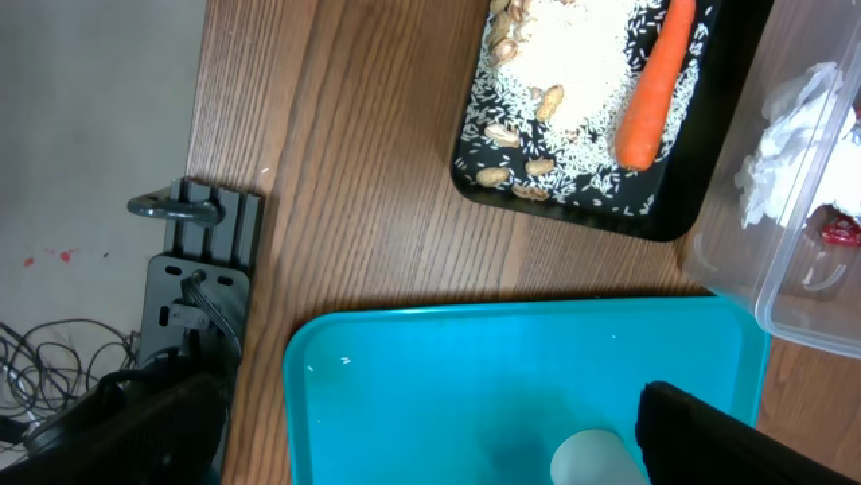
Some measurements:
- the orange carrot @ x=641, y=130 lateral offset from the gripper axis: right: 15 centimeters
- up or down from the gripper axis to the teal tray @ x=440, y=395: down
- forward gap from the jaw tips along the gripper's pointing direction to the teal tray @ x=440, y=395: 21 centimeters
